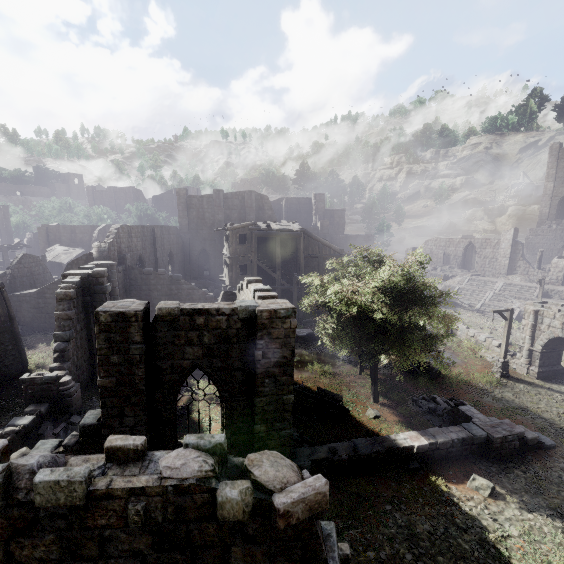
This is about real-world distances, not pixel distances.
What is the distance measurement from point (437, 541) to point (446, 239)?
149 feet

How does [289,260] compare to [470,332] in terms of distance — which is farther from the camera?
[289,260]

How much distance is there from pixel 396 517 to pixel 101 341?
427 inches

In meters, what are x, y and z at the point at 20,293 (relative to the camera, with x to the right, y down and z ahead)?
(-21.50, 0.96, 25.59)

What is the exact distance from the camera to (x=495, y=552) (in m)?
9.36

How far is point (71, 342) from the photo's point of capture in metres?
16.1

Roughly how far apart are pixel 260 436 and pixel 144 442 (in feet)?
24.6

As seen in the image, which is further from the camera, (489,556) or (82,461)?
(489,556)

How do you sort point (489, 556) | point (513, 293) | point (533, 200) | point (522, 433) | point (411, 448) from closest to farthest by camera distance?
1. point (489, 556)
2. point (411, 448)
3. point (522, 433)
4. point (513, 293)
5. point (533, 200)

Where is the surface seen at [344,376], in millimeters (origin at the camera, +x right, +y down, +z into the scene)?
(4028, 6176, 20787)

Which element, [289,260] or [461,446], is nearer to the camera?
[461,446]

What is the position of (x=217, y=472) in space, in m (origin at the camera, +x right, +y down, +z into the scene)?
(-0.79, 2.33, 3.81)

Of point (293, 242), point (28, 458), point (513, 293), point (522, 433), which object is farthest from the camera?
point (513, 293)

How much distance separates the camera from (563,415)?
17.5 m

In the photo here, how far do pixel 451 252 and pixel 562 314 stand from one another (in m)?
28.6

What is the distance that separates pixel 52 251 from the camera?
132 ft

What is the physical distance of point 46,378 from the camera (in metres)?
13.5

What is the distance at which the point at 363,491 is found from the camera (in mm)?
11094

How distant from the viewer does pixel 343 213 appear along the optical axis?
57.5 m

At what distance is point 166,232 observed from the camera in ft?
124

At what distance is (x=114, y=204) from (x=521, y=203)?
3492 inches

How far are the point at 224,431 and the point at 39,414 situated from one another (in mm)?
8265

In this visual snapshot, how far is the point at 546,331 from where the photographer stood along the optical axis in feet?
70.4
